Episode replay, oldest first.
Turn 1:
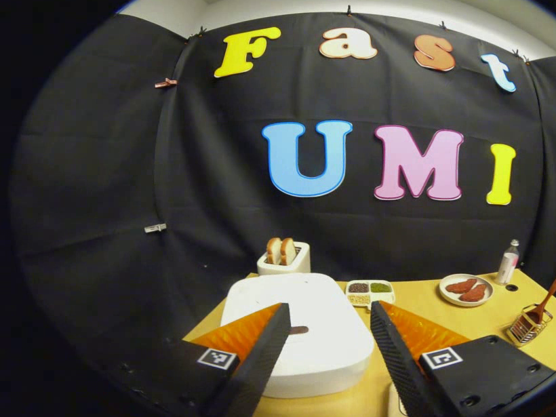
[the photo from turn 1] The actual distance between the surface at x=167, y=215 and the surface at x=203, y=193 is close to 0.21 meters.
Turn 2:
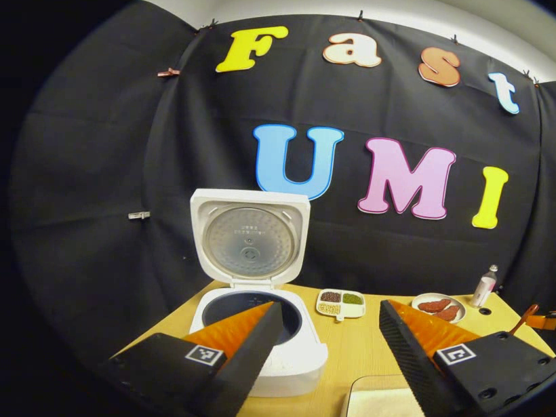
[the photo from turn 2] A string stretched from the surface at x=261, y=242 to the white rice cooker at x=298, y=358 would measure 0.28 meters.
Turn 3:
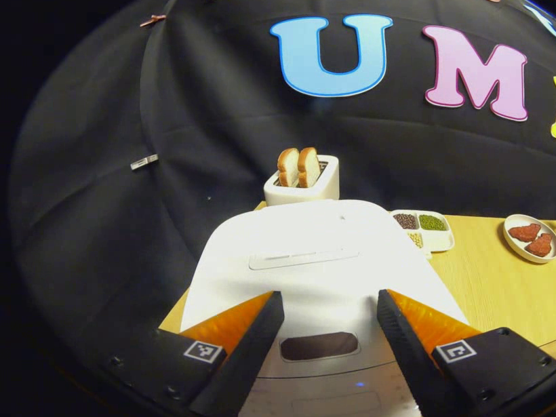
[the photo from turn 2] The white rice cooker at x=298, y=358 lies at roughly 0.24 meters from the camera.
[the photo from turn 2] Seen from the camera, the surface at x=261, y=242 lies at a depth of 0.46 meters.
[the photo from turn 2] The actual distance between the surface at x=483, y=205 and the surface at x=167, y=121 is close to 1.40 meters.
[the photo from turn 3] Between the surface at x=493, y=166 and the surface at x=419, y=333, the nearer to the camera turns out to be the surface at x=419, y=333.
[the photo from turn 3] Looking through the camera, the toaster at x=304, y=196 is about 0.41 meters away.
